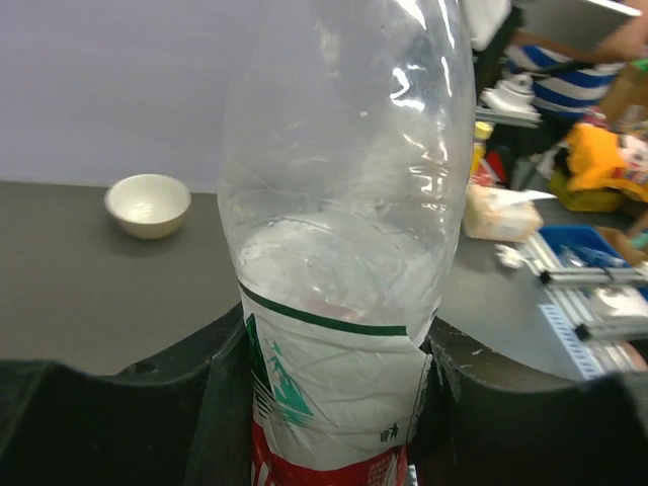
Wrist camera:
**The surface at <410, 416> and the surface at <266, 182>: distance?**
~6.0 cm

**What distance is the surface at <410, 416> from the camera at?**
~8.8 cm

**is the surface at <282, 327> more distant from the lens than the surface at <69, 103>**
no

**How far is the surface at <442, 386> from where the picture was taken?**
~7.0 cm

**So which is further, the surface at <266, 182> or the surface at <613, 26>?**
the surface at <613, 26>

**What's the camera depth reading for the surface at <606, 151>?**
~231.5 cm

